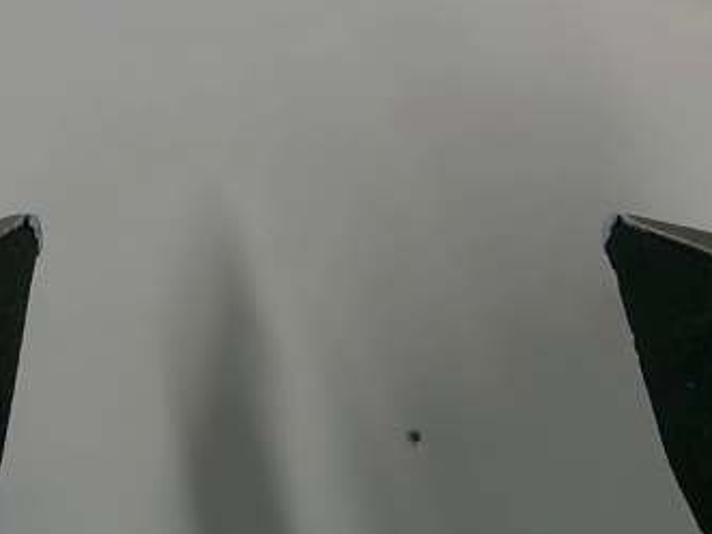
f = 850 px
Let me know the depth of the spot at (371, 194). The z-distance from the camera to the spot at (371, 194) is 17.6 cm.
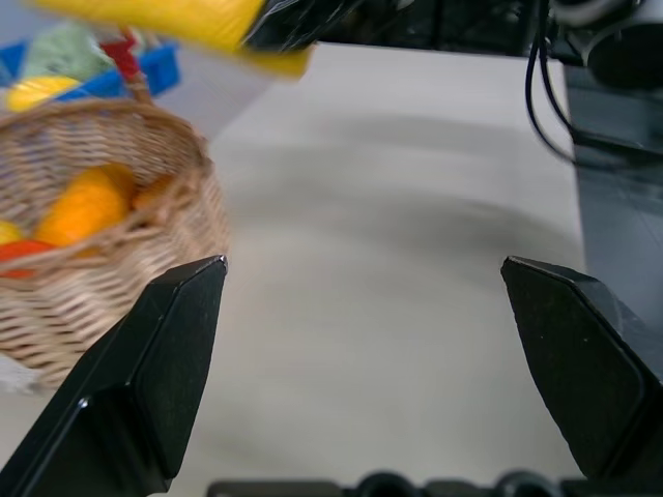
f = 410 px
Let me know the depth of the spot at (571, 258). The z-distance from the camera to the spot at (571, 258) is 31.3 cm.
